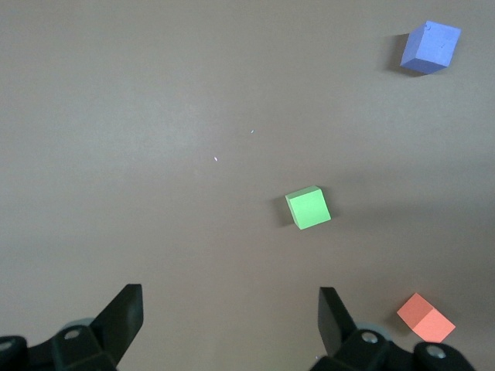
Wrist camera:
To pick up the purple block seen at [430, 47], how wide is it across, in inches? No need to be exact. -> 3
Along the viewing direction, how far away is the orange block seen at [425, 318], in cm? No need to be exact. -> 57
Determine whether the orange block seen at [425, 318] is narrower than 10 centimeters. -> Yes.
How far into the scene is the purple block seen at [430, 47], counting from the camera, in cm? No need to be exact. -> 50
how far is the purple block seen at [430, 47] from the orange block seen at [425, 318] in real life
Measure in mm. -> 493
